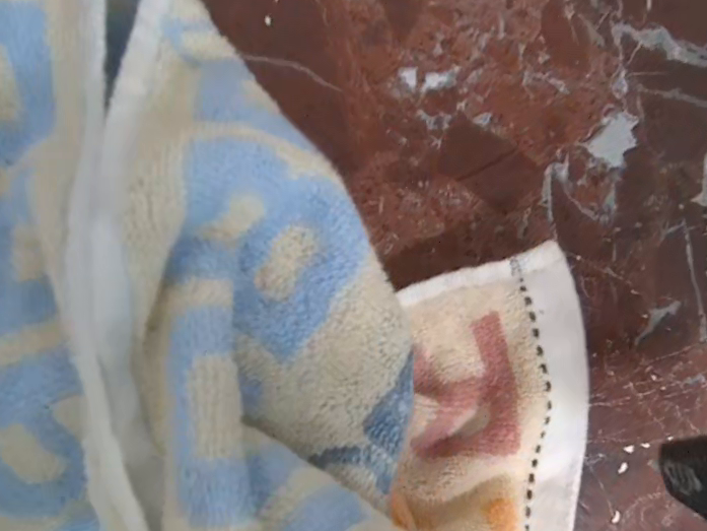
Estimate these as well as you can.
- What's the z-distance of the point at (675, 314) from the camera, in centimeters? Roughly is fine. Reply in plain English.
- About 22 centimeters from the camera.
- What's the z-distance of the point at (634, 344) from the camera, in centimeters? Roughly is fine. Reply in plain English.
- About 21 centimeters from the camera.
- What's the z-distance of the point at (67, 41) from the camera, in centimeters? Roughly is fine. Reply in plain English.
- About 16 centimeters from the camera.
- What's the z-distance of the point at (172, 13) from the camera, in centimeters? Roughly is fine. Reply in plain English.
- About 16 centimeters from the camera.
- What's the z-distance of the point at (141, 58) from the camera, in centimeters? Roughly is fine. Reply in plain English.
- About 15 centimeters from the camera.
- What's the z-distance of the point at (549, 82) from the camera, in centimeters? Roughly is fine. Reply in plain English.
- About 22 centimeters from the camera.
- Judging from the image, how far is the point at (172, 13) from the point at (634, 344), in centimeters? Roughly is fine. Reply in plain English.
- Somewhere around 16 centimeters.
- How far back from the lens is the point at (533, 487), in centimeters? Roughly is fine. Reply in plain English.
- 19 centimeters, roughly.
